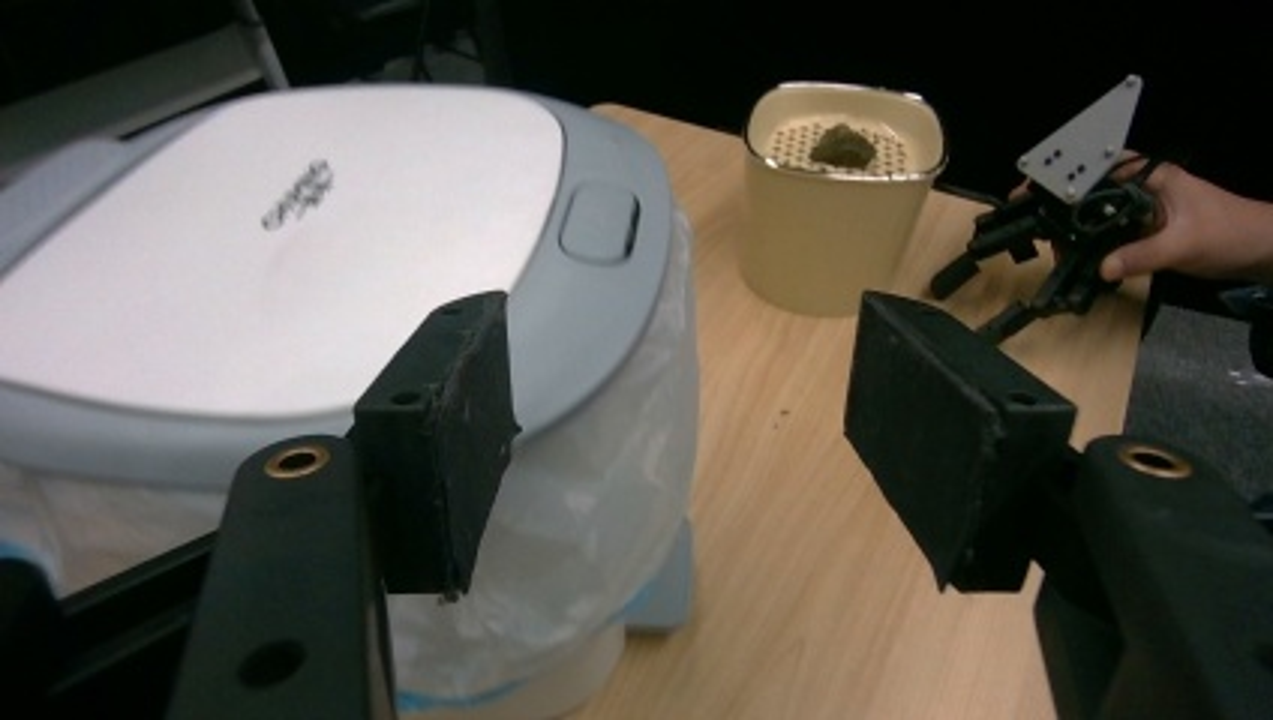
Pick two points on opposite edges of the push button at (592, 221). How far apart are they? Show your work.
Real span: about 2.2 cm
Edges: (565, 215), (634, 232)
Apparent span = sqrt((634 - 565)^2 + (232 - 215)^2) = 71 px
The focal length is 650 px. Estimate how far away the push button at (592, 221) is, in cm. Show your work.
Distance from the camera = focal length * real span / apparent span = 650 * 2.2 / 71 = 20.1 cm
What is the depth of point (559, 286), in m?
0.175
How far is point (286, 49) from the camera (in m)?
2.081
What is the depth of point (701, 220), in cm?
62.6
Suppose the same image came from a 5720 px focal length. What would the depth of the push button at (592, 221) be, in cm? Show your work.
Distance from the camera = focal length * real span / apparent span = 5720 * 2.2 / 71 = 177.2 cm
